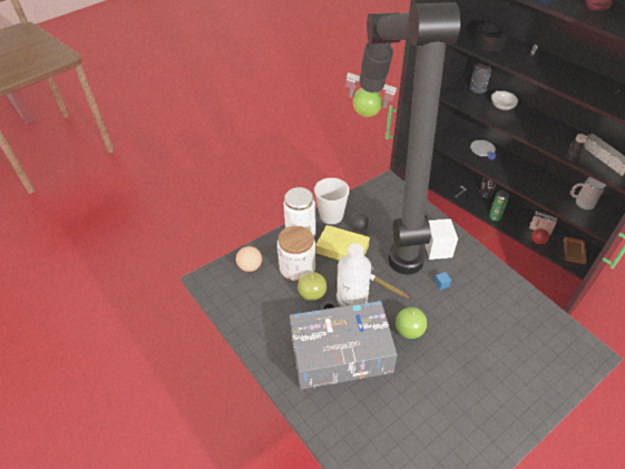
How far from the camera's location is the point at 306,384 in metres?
1.013

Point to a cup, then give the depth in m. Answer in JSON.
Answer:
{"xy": [331, 192], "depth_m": 1.332}

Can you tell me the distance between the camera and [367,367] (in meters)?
1.003

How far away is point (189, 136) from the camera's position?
263.0cm

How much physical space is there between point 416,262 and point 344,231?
0.189m

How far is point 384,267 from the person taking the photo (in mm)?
1229

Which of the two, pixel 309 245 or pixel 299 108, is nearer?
pixel 309 245

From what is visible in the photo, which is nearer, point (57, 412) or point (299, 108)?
point (57, 412)

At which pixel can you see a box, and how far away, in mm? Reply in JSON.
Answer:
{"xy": [342, 344], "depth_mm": 1006}

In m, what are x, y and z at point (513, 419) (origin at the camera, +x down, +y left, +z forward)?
(0.359, -0.389, 0.966)

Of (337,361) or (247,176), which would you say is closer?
(337,361)

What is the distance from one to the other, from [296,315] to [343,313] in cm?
9.4

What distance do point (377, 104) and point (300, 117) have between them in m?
1.317

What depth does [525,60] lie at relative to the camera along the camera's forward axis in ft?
5.892

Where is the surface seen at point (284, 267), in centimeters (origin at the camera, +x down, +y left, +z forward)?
(7.5, 6.1, 118.3)

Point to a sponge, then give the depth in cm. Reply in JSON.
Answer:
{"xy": [339, 243], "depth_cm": 123.5}

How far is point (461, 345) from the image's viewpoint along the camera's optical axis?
3.543 ft

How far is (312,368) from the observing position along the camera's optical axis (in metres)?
0.973

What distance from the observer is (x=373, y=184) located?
1.427 meters

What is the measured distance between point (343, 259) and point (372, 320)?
0.138 meters

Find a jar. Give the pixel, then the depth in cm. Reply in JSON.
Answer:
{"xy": [296, 252], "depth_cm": 113.3}
